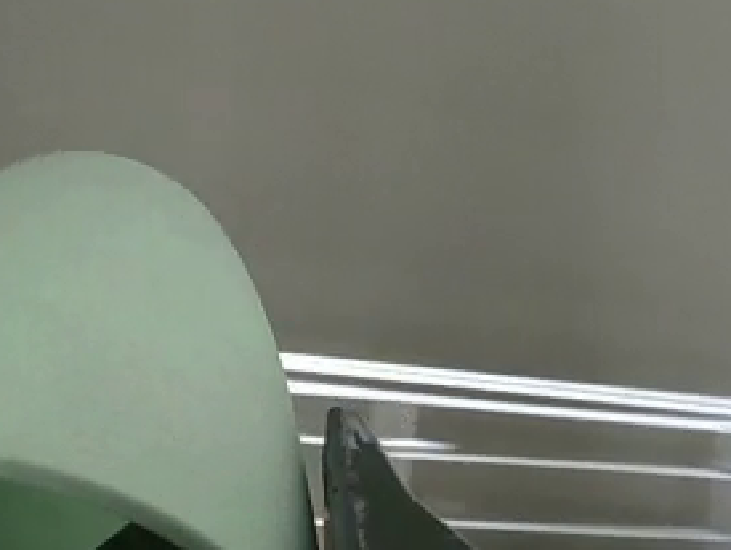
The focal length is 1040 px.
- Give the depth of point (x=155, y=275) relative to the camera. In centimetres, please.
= 12.2
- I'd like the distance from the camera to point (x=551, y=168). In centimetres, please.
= 48.3
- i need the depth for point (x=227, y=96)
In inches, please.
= 16.6
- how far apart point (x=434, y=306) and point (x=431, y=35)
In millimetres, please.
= 118
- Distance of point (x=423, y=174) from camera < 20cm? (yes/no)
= no
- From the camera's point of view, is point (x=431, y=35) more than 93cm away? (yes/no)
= no
